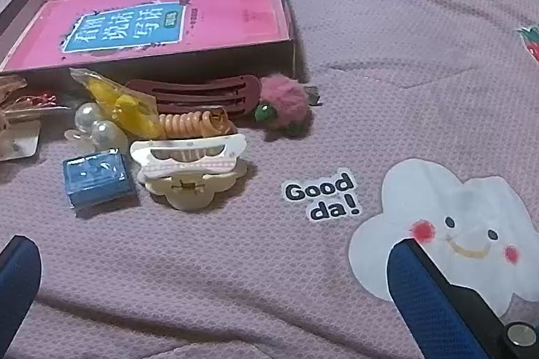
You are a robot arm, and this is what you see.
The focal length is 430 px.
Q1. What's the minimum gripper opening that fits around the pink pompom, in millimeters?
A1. I'd estimate 34 mm.

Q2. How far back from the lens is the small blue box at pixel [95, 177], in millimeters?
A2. Roughly 271 mm.

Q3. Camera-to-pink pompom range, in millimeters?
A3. Estimated at 295 mm.

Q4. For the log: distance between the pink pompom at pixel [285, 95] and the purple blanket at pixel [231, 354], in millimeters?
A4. Close to 173 mm.

